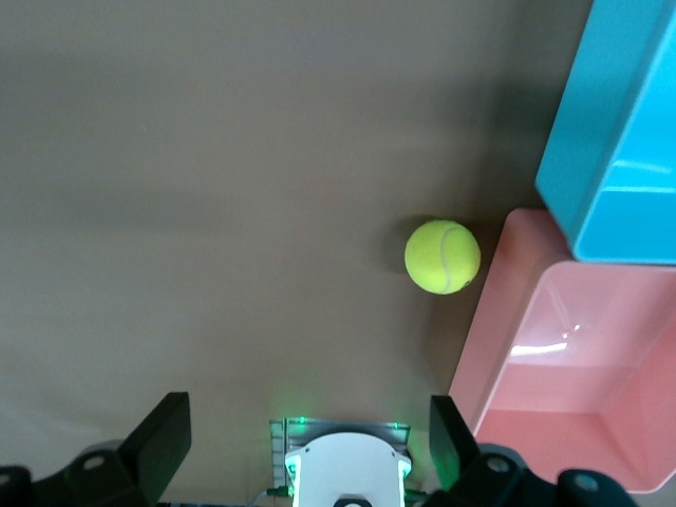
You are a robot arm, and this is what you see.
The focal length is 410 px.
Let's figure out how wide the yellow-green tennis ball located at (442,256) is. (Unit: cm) 6.6 centimeters
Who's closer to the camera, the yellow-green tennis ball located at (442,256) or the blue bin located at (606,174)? the blue bin
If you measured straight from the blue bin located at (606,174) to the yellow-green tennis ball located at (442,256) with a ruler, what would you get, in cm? 13.7 centimeters
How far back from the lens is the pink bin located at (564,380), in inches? 20.1 inches
